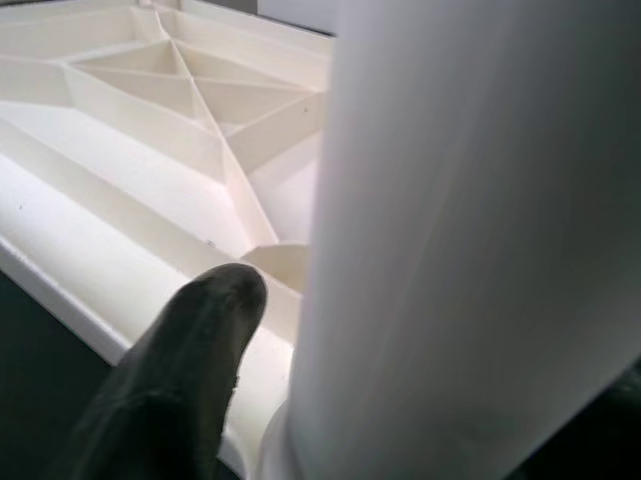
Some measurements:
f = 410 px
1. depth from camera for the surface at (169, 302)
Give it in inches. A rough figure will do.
In this image, the depth of the surface at (169, 302) is roughly 3 in.
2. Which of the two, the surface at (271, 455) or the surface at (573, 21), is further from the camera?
Of the surface at (271, 455) and the surface at (573, 21), the one with the larger depth is the surface at (271, 455).
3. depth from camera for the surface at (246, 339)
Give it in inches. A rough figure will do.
The camera is separated from the surface at (246, 339) by 3 in.
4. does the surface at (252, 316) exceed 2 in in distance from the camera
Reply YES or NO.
YES
